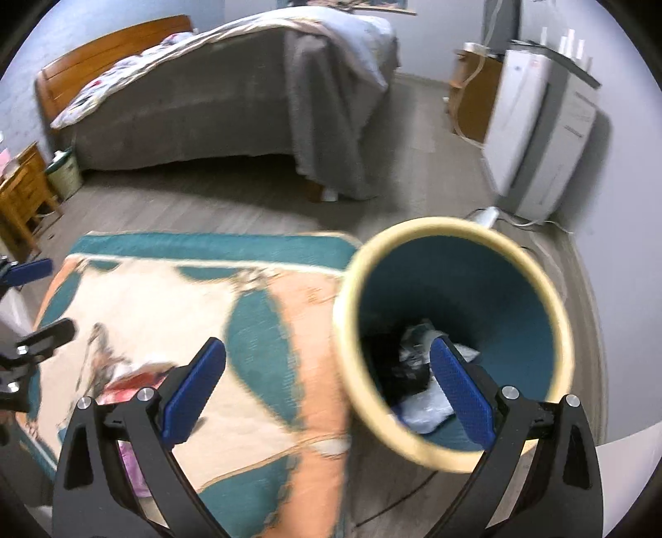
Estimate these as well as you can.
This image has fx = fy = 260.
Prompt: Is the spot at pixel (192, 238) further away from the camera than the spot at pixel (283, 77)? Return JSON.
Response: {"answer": false}

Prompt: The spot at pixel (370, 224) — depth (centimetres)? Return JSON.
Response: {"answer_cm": 64}

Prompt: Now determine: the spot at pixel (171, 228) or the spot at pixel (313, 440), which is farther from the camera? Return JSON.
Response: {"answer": "spot at pixel (171, 228)"}

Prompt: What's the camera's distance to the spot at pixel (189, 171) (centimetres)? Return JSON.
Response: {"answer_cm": 84}

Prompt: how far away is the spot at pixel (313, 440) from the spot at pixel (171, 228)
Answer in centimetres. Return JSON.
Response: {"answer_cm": 71}

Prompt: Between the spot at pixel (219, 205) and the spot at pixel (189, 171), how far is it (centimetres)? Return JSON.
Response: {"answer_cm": 33}

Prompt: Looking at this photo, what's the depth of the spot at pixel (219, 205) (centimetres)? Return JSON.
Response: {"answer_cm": 70}

